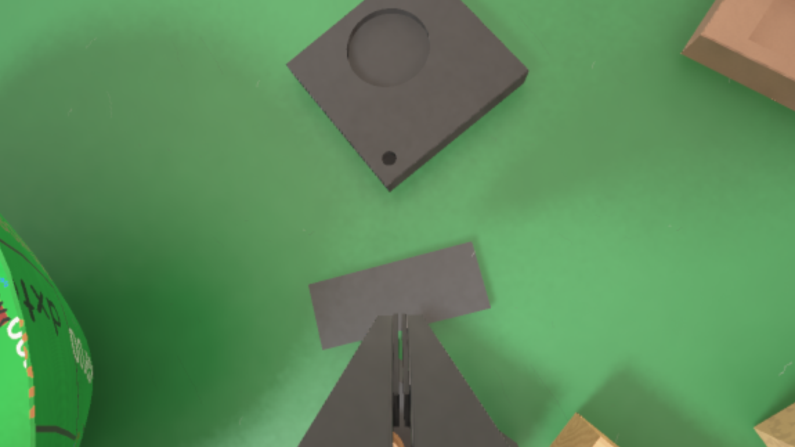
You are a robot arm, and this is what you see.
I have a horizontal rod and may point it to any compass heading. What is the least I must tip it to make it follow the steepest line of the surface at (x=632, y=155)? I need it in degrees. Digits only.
0
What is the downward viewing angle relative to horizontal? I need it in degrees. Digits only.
80
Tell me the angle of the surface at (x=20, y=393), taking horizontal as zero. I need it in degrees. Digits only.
0
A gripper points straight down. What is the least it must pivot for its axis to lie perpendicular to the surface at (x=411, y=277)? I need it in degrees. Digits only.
0
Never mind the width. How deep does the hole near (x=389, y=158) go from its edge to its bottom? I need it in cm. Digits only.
0.5
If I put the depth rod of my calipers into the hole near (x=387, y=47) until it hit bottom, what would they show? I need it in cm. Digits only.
0.4
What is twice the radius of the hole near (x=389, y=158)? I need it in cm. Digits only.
0.6
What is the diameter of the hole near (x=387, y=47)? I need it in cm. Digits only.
3.8
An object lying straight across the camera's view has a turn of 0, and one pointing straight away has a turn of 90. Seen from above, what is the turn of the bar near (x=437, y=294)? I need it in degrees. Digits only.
14
